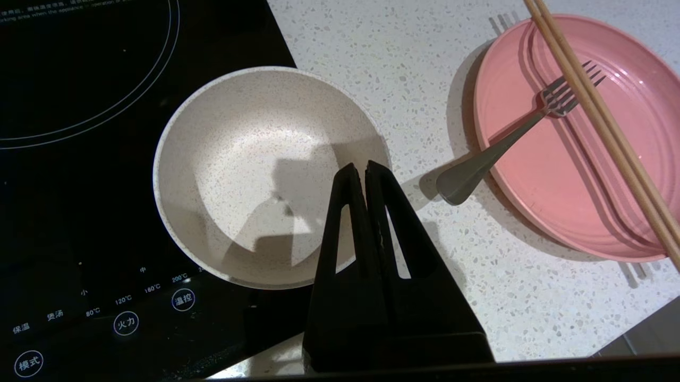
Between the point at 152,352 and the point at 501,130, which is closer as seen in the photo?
the point at 152,352

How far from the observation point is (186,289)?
0.197m

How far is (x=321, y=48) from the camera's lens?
0.263 meters

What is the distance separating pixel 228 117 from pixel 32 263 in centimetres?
13.5

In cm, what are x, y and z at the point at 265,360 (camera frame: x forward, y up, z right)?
(19.4, -9.2, -4.1)

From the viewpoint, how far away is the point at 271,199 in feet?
0.708

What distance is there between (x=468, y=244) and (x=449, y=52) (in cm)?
16.0

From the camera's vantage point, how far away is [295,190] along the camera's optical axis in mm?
220

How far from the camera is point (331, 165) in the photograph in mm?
224

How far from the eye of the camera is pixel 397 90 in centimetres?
26.2

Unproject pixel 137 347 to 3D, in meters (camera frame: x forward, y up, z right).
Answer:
(0.185, -0.081, -0.108)

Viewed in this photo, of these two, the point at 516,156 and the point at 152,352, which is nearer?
the point at 152,352

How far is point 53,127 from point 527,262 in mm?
321

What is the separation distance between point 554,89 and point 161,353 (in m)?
0.333

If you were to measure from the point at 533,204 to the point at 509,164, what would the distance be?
33 mm

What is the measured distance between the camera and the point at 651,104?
11.14 inches

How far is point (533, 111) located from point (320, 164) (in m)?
0.179

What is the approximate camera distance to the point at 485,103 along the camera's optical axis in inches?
10.32

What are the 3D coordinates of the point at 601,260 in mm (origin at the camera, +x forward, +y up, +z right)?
(246, -45, 191)

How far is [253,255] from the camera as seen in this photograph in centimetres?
20.4

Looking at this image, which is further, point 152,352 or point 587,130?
point 587,130
